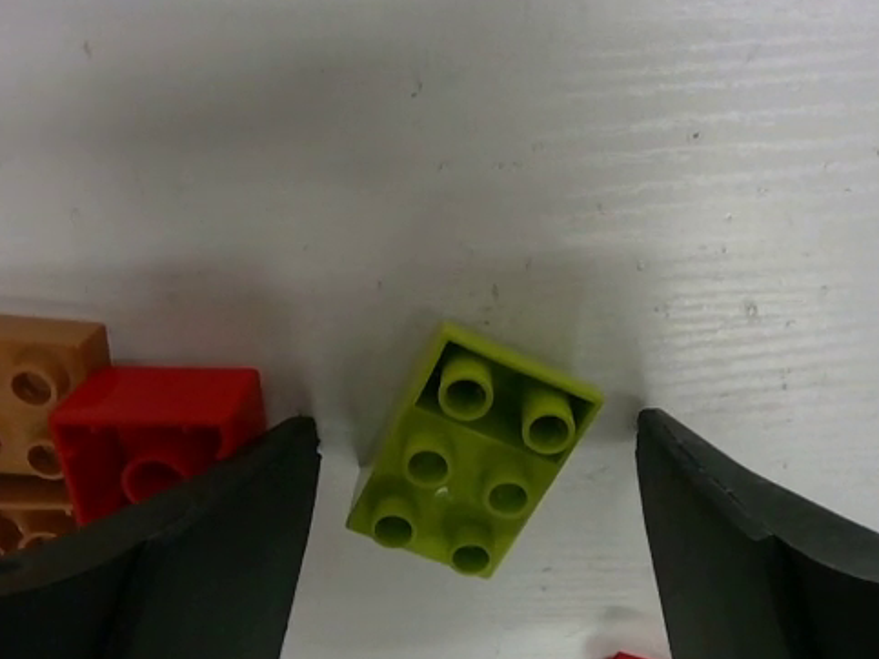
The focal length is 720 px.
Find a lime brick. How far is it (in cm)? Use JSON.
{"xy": [475, 470], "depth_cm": 13.5}
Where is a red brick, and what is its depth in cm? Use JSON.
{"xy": [151, 432], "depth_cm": 13.1}
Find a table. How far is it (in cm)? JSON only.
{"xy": [736, 111], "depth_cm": 12.5}
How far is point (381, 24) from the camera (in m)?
0.118
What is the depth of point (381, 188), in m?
0.130
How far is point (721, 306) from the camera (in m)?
0.141
